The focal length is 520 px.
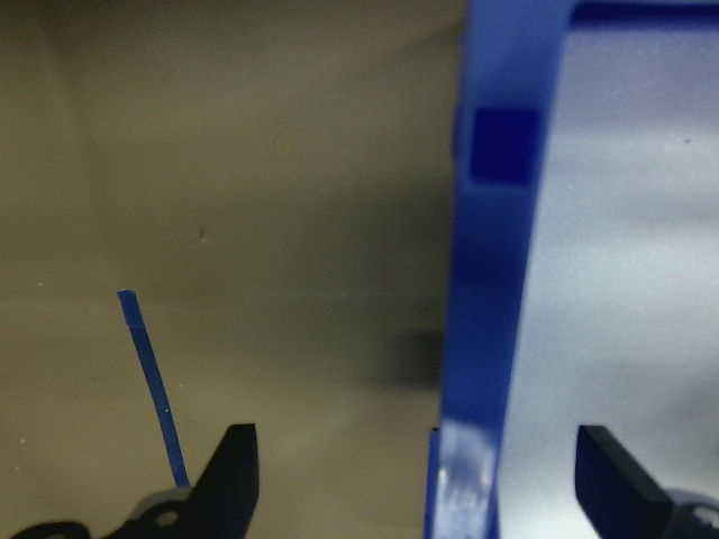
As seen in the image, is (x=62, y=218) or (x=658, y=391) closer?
(x=658, y=391)

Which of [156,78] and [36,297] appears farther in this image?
[36,297]

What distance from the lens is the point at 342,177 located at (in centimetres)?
21.6

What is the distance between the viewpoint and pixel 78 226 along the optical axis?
0.247 metres

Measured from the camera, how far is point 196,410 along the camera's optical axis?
0.948ft

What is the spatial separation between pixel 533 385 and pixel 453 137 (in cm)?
11.5

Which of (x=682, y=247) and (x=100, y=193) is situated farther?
(x=100, y=193)

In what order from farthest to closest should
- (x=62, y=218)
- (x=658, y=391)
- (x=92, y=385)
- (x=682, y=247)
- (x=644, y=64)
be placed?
(x=92, y=385) > (x=62, y=218) > (x=658, y=391) > (x=682, y=247) > (x=644, y=64)

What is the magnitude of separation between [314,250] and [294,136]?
0.167 ft

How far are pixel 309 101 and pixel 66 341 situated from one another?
19.2cm

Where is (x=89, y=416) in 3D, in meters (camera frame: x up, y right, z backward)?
(-0.086, -0.162, -0.306)

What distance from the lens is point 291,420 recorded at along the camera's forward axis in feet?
0.921

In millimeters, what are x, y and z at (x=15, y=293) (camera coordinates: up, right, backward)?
(-12, -183, -272)

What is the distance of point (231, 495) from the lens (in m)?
0.118

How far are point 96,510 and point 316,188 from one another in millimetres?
282

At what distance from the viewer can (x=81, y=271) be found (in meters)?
0.259

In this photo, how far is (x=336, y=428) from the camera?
0.913 feet

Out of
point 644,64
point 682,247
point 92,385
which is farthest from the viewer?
point 92,385

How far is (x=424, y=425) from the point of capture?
0.878 feet

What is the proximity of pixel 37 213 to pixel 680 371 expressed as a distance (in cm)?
29.8

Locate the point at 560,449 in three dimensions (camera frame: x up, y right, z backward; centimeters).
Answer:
(-8.4, 9.2, -24.4)

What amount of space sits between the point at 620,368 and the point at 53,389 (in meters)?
0.301

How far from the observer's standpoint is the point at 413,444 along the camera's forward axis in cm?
27.4
